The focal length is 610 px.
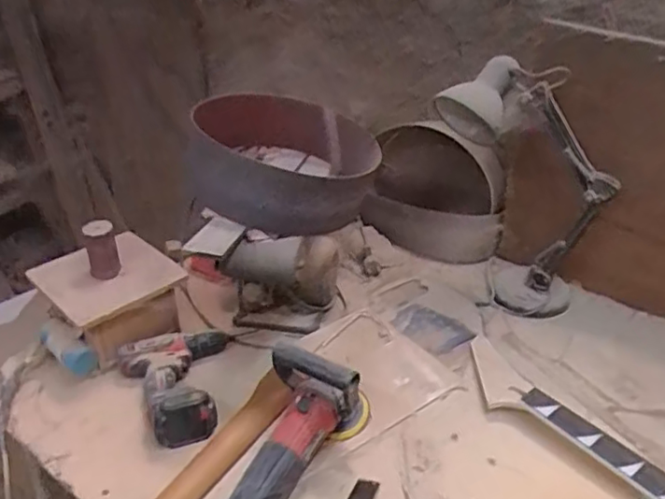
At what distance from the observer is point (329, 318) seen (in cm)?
113.3

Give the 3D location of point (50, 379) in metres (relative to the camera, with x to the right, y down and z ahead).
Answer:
(-0.453, 0.210, 0.980)

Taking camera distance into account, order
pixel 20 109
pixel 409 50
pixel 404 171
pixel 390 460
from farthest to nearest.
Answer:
pixel 20 109 → pixel 404 171 → pixel 409 50 → pixel 390 460

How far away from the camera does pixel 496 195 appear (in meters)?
1.212

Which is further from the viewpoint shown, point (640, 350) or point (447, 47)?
point (447, 47)

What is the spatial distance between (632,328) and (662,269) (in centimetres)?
11.8

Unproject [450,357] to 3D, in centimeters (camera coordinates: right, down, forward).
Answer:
(20.1, 18.4, 105.0)

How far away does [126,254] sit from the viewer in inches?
42.53

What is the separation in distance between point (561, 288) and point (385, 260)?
343 millimetres

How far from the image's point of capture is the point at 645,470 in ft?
2.638

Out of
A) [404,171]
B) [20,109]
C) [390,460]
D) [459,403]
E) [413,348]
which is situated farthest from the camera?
[20,109]

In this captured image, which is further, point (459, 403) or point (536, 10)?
point (536, 10)

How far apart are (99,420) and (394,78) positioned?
2.836ft

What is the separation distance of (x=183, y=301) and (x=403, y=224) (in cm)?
47.6

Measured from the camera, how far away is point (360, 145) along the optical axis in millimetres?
1092

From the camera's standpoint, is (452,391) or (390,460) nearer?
(390,460)

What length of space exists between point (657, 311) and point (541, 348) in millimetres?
272

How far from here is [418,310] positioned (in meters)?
1.147

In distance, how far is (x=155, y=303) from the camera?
996 mm

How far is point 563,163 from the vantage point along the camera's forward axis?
1.065 metres

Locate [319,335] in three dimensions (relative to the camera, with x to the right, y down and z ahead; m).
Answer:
(-0.023, 0.153, 1.087)

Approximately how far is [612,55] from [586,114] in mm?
96

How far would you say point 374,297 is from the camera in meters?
1.193
